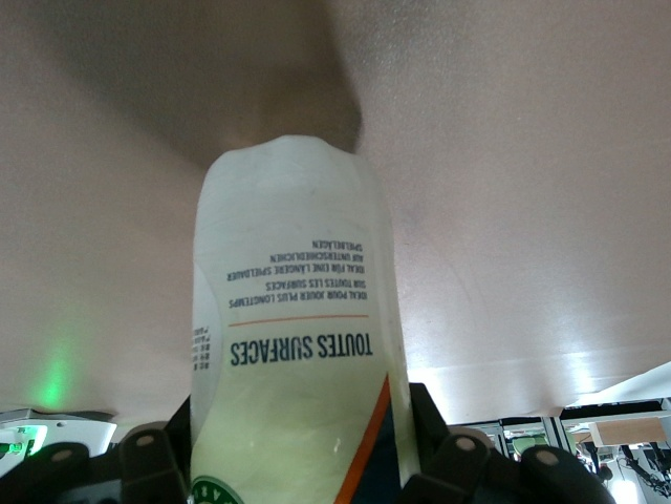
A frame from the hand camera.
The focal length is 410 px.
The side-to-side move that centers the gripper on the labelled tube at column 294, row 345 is 2 millimeters left.
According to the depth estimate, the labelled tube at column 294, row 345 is 113 millimeters from the camera.
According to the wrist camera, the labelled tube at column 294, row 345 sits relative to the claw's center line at 42 millimeters up.
